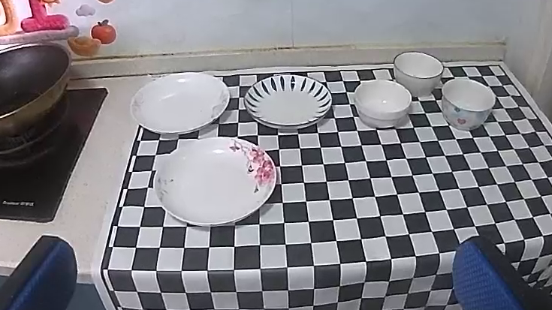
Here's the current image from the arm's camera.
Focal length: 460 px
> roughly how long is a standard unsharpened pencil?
A standard unsharpened pencil is about 19 cm long.
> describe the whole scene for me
A kitchen counter is partly covered by a black and white checkered cloth with three plates and three bowls set out on it. A dark pan sits on a black cooktop to the left. Two blue gripper fingers show at the bottom corners.
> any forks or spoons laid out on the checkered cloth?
No, there's no cutlery on the cloth.
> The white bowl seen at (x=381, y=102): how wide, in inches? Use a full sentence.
The width across the white bowl seen at (x=381, y=102) works out to 4.7 inches.
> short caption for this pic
Plates and bowls on a checkered cloth
